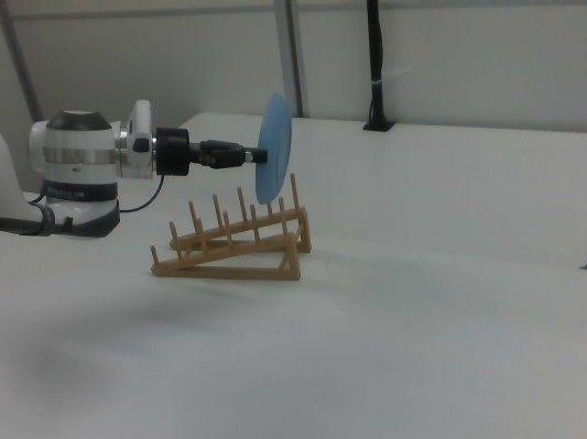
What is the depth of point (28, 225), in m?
0.83
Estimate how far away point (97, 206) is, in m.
0.94
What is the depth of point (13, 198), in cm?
78.7
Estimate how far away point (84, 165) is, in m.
0.92
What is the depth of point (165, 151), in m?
1.03
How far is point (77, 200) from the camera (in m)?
0.93
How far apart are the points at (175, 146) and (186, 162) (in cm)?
2.9
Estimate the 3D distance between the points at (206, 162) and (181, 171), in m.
0.04
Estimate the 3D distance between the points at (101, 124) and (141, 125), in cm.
6.2
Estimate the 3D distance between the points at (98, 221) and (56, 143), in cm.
12.0
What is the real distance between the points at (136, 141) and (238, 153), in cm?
16.2
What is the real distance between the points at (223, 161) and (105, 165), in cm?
18.7
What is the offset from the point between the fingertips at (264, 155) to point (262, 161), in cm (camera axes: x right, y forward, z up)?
-0.3, -0.7, -1.0
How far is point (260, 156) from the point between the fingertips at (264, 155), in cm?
1.9
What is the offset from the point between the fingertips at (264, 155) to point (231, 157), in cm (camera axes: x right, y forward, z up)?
-5.4, 0.1, -0.4
